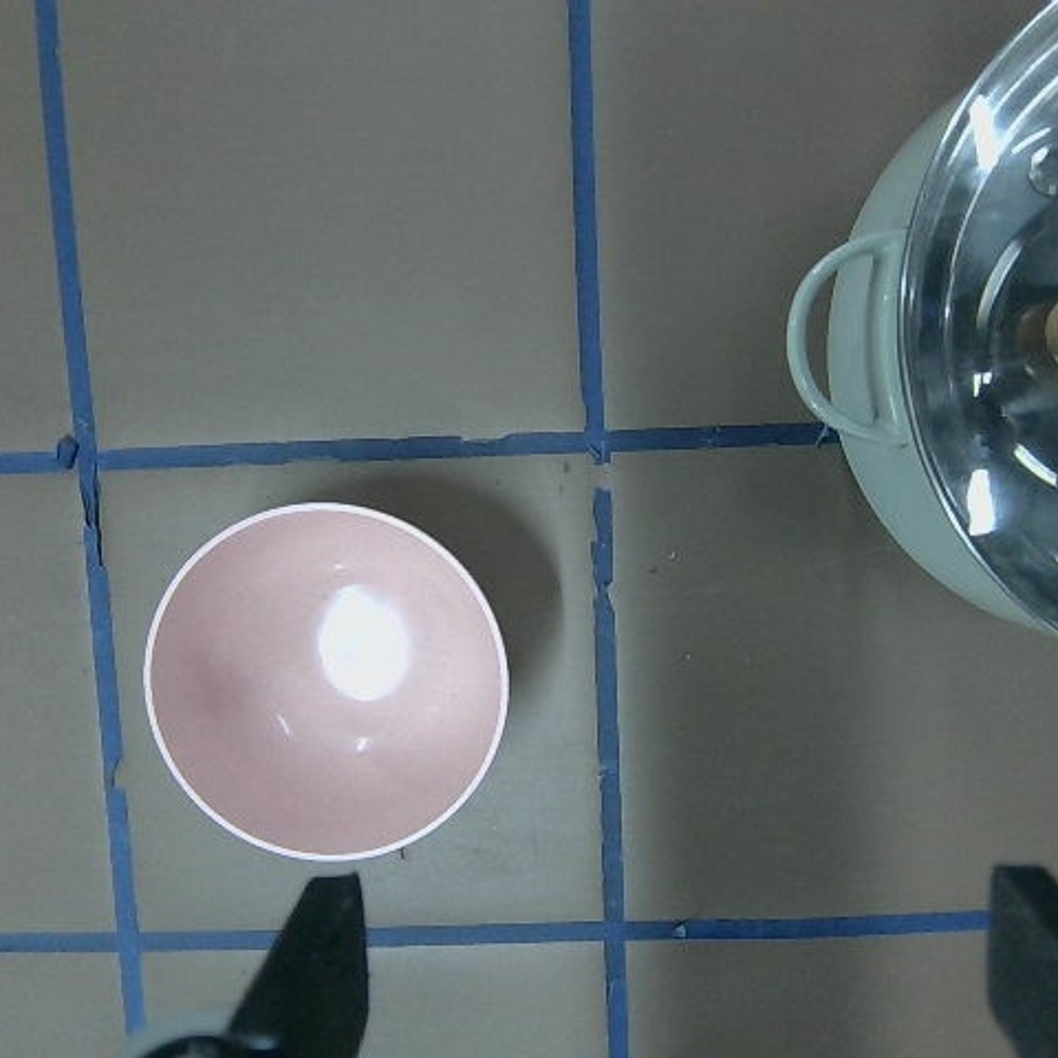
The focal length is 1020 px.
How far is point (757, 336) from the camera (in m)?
0.462
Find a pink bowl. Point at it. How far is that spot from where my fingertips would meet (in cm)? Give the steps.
Where the fingertips would meet: at (669, 899), depth ≈ 16.0 cm
Pink bowl: at (327, 682), depth ≈ 47.5 cm
Forward = object depth - fingertip depth = 47.5 - 16.0 = 31.5 cm
Right of the fingertips ≈ -13.4 cm
Down from the fingertips ≈ 1.2 cm
Total distance = √(forward² + right² + down²) = √(31.5² + (-13.4)² + 1.2²) = 34.3 cm
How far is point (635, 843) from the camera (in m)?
0.489
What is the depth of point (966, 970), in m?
0.492
